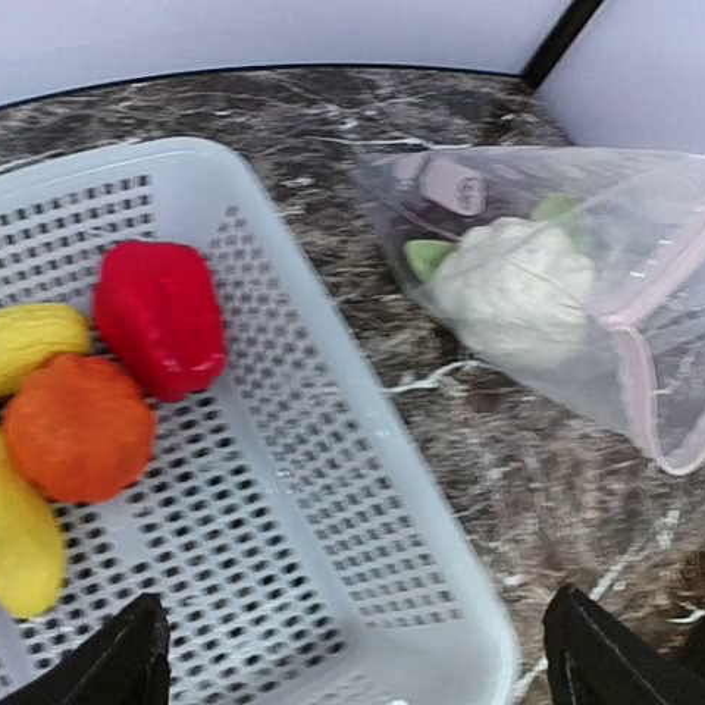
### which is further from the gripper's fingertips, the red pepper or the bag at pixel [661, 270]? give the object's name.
The red pepper.

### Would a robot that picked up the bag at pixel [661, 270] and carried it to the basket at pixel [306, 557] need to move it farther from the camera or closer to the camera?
Farther.

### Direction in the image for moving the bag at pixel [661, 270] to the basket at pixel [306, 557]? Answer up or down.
Down.

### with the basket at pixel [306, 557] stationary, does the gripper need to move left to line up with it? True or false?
True.

